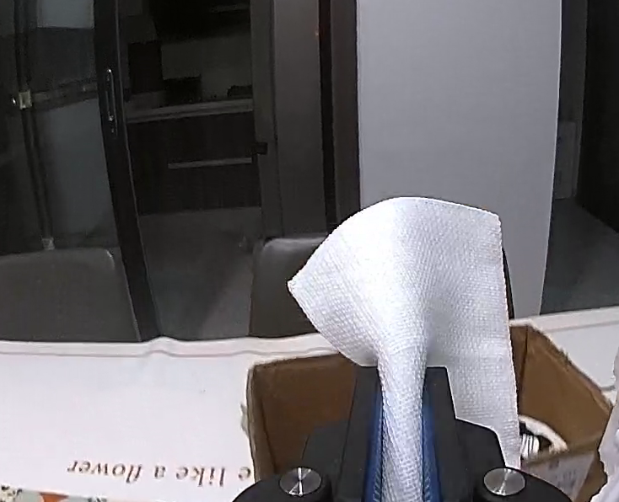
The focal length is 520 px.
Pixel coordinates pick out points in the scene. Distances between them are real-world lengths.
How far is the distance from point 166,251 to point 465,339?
2899 mm

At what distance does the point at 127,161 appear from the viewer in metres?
1.541

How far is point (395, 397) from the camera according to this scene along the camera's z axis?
0.111 metres

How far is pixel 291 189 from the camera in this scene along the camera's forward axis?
5.410ft

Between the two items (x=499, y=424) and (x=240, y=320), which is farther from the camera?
(x=240, y=320)

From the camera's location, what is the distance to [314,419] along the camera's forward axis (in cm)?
39.7

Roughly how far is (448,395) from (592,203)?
3575mm

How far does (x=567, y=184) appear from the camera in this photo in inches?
131.69

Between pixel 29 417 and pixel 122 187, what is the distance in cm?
111.5

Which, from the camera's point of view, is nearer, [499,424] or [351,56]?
[499,424]

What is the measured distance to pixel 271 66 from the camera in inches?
61.04

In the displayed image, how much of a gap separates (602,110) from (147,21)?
3.124 metres

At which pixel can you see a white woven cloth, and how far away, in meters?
(416, 302), 0.124 meters

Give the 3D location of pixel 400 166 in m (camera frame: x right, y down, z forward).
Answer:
(0.249, -0.236, 1.416)

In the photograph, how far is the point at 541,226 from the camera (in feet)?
4.796

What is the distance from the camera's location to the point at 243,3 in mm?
3152

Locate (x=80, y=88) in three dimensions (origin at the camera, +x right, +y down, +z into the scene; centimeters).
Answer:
(-73.9, -49.9, 147.3)

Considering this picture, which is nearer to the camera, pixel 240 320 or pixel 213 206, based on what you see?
pixel 240 320
